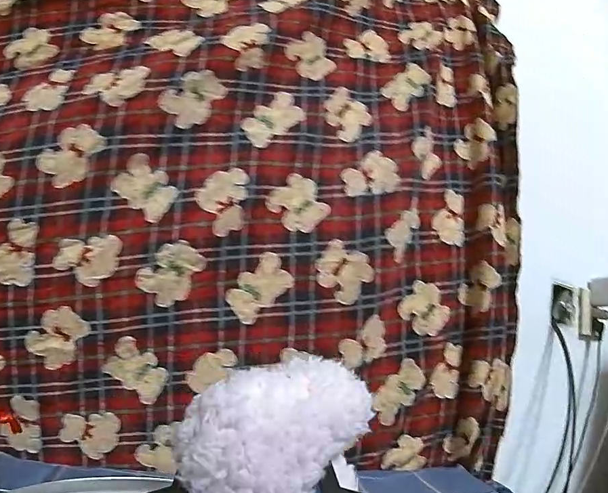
From the viewpoint of this photo, the surface at [245, 129] is 50 cm away.
The surface at [368, 477] appears at a camera distance of 47 cm.
Of the surface at [396, 421] and the surface at [292, 468], nearest the camera position is the surface at [292, 468].
The direct distance between the surface at [245, 129] and the surface at [312, 226] works out to 15 cm.
The distance of the surface at [105, 325] from the surface at [292, 468] is about 39 cm.
